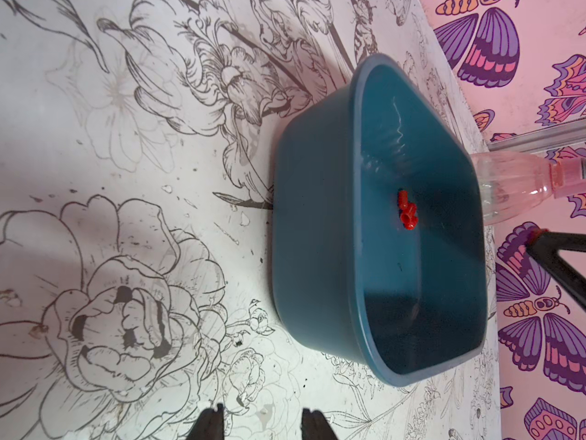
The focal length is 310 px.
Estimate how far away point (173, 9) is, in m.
0.156
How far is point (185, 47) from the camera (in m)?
0.159
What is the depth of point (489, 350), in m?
0.558
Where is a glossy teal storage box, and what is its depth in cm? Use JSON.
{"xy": [382, 293], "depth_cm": 27.3}
